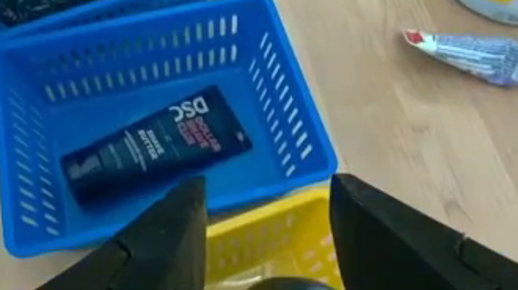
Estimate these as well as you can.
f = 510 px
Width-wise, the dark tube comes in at 3.5 cm.
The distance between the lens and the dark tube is 27.3 cm.
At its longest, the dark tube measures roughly 10.0 cm.
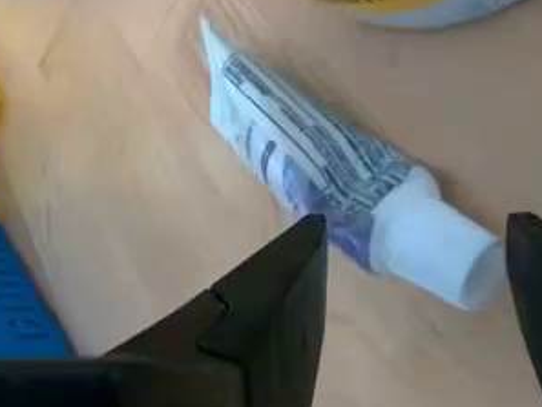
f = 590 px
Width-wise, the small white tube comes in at 2.5 cm.
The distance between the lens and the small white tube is 13.9 cm.
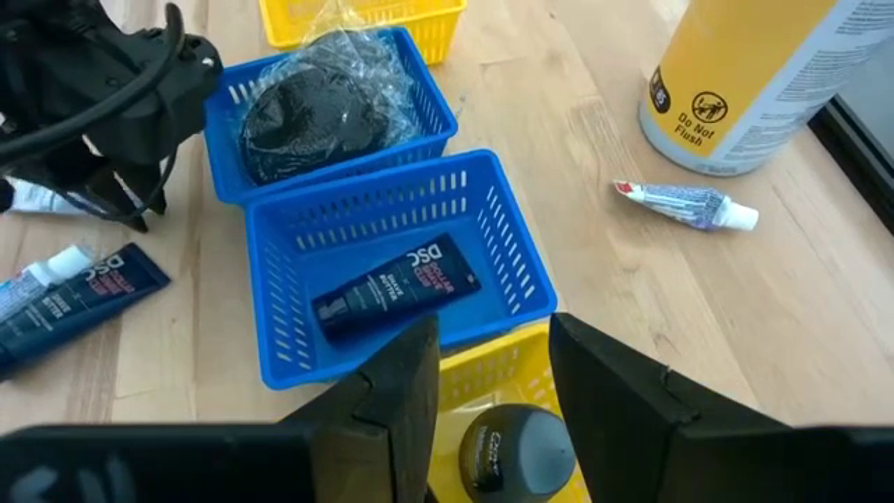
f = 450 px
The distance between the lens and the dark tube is 27.5 cm.
